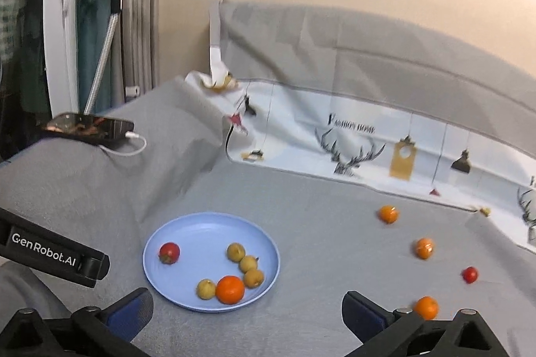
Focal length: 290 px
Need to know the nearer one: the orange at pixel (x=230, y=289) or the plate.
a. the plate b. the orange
b. the orange
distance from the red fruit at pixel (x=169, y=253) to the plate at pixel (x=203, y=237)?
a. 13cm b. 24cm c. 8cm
c. 8cm
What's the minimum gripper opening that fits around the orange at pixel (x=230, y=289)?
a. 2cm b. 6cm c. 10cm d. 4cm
d. 4cm
